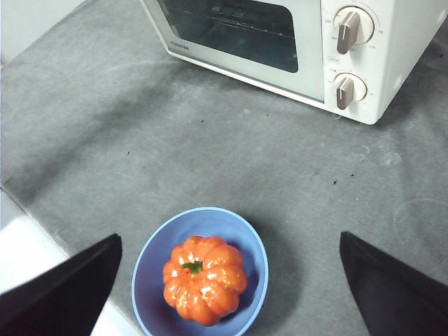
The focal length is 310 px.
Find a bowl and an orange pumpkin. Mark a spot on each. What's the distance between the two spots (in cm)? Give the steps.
Bowl: at (159, 320), depth ~ 30.5 cm
Orange pumpkin: at (204, 276), depth ~ 29.3 cm
Offset in the image plane ~ 6.4 cm
Depth offset = 30.5 - 29.3 = 1.2 cm
Total distance = sqrt(offset in the image plane**2 + depth offset**2) = sqrt(6.4**2 + 1.2**2) = 6.5 cm
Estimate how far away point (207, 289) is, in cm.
28.6
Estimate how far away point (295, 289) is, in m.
0.320
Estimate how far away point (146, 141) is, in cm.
48.4
